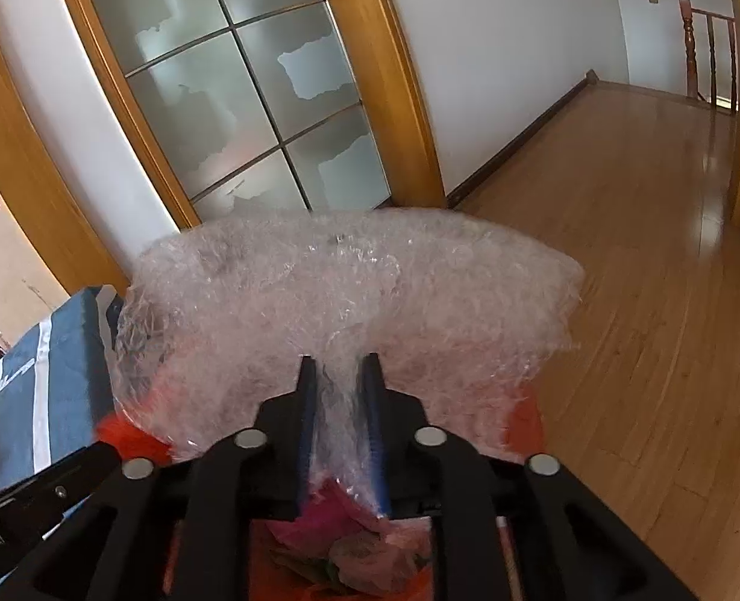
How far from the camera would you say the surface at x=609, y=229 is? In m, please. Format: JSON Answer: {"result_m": 1.282}
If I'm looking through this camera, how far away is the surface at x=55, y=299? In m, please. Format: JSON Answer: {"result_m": 0.710}
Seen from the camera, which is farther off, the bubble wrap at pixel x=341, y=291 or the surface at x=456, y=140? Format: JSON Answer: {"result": "surface at x=456, y=140"}
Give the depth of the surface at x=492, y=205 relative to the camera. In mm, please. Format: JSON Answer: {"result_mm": 1615}
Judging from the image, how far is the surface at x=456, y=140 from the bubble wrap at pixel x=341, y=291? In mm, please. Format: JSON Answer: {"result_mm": 1627}
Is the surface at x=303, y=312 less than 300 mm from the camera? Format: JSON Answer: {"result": true}
